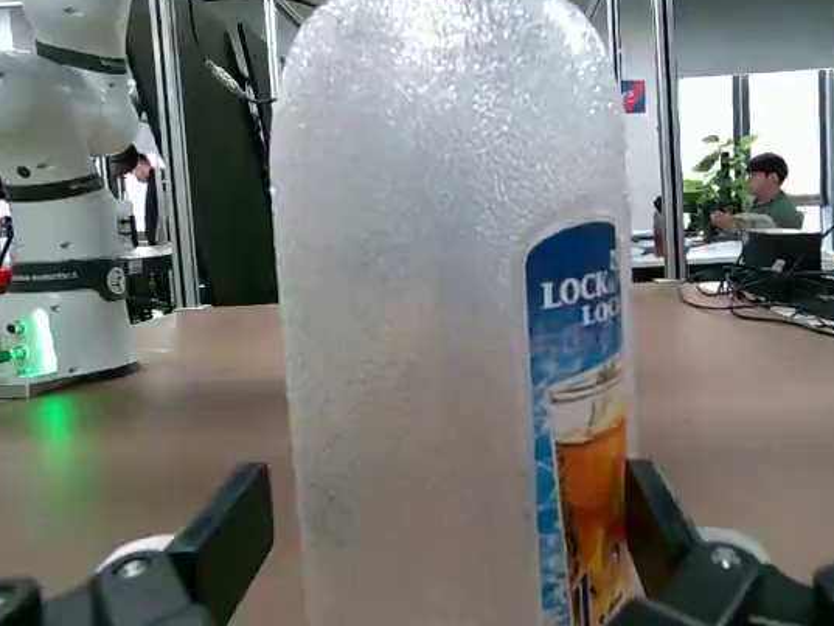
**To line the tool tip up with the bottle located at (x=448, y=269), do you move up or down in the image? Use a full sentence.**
To aim directly at the bottle located at (x=448, y=269), the end effector must shift, in its own camera frame, up.

